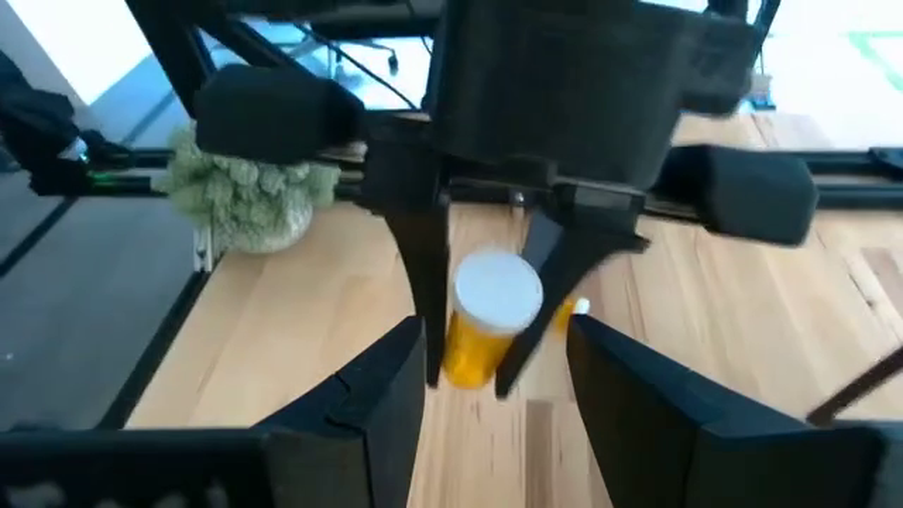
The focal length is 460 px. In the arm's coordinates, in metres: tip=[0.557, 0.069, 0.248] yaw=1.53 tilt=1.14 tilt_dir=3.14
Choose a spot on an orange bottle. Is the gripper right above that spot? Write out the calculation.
Orange bottle: at (487, 328)
Spot straight below the gripper: below the picture
Gap right in the picture ≈ -0.004 m
Gap up in the picture ≈ 0.012 m
Picture right, in the arm's axes = (cos(yaw), sin(yaw)) = (cos(1.53), sin(1.53)) = (0.041, 0.999)
Picture up, in the arm's axes = (-sin(yaw), cos(yaw)) = (-0.999, 0.041)
Move = gap right × picture right + gap up × picture up = -0.004 × (0.041, 0.999) + 0.012 × (-0.999, 0.041) = (-0.012, -0.004) m
Target = tip + move = (0.557, 0.069) + (-0.012, -0.004) = (0.545, 0.065) m
Distance to move = √((-0.012)² + (-0.004)²) = 0.013 m
Lined up (within 0.02 m)? 0.013 < 0.02, so yes
